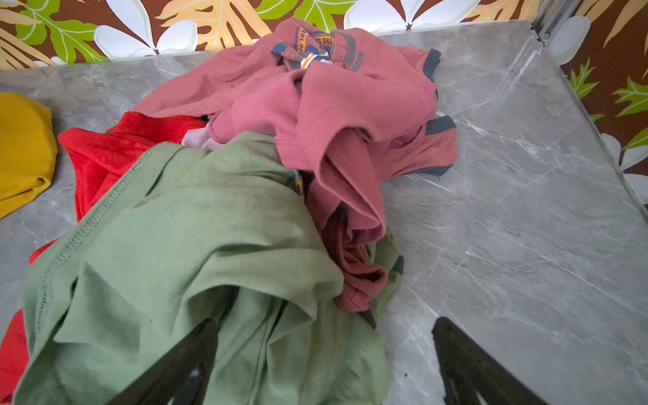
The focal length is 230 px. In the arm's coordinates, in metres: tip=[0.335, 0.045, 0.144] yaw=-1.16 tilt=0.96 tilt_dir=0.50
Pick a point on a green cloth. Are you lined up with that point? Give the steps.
Green cloth: at (201, 224)
Going straight down, the gripper lands at: (337, 331)
Offset right in the picture: about -0.057 m
Offset up in the picture: about 0.044 m
Picture right, in the arm's axes = (cos(yaw), sin(yaw)) = (cos(-1.16), sin(-1.16)) = (0.399, -0.917)
Picture up, in the arm's axes = (-sin(yaw), cos(yaw)) = (0.917, 0.399)
Move = offset right * picture right + offset up * picture up = -0.057 * (0.399, -0.917) + 0.044 * (0.917, 0.399) = (0.018, 0.070) m
New position = tip + move = (0.335, 0.045) + (0.018, 0.070) = (0.353, 0.115) m
Length of the move = sqrt(0.018^2 + 0.070^2) = 0.072 m
Lined up (within 0.02 m)? 0.072 >= 0.02, so no
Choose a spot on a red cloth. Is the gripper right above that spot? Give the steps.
Red cloth: at (104, 155)
Going straight down, the gripper lands at: (337, 331)
Offset right in the picture: about -0.199 m
Offset up in the picture: about 0.132 m
Picture right, in the arm's axes = (cos(yaw), sin(yaw)) = (cos(-1.16), sin(-1.16)) = (0.399, -0.917)
Picture up, in the arm's axes = (-sin(yaw), cos(yaw)) = (0.917, 0.399)
Move = offset right * picture right + offset up * picture up = -0.199 * (0.399, -0.917) + 0.132 * (0.917, 0.399) = (0.042, 0.235) m
New position = tip + move = (0.335, 0.045) + (0.042, 0.235) = (0.377, 0.280) m
Length of the move = sqrt(0.042^2 + 0.235^2) = 0.239 m
Lined up (within 0.02 m)? 0.239 >= 0.02, so no
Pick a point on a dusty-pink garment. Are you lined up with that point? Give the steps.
Dusty-pink garment: at (345, 114)
Going straight down, the gripper lands at: (337, 331)
Offset right in the picture: about 0.016 m
Offset up in the picture: about 0.088 m
Picture right, in the arm's axes = (cos(yaw), sin(yaw)) = (cos(-1.16), sin(-1.16)) = (0.399, -0.917)
Picture up, in the arm's axes = (-sin(yaw), cos(yaw)) = (0.917, 0.399)
Move = offset right * picture right + offset up * picture up = 0.016 * (0.399, -0.917) + 0.088 * (0.917, 0.399) = (0.087, 0.020) m
New position = tip + move = (0.335, 0.045) + (0.087, 0.020) = (0.422, 0.065) m
Length of the move = sqrt(0.087^2 + 0.020^2) = 0.089 m
Lined up (within 0.02 m)? 0.089 >= 0.02, so no
